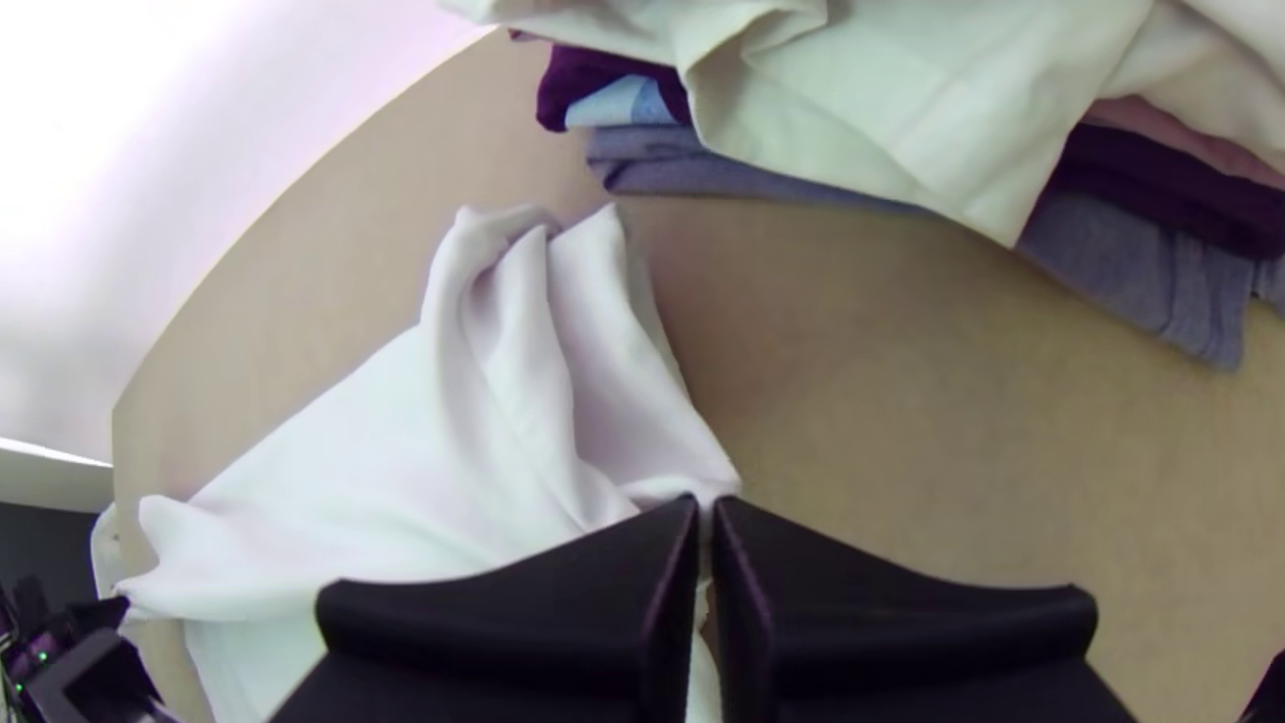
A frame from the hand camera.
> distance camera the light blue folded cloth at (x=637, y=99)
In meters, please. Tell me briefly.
The distance from the camera to the light blue folded cloth at (x=637, y=99) is 0.201 metres.
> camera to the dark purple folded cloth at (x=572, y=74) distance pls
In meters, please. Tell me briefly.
The z-distance from the camera to the dark purple folded cloth at (x=572, y=74) is 0.203 metres.
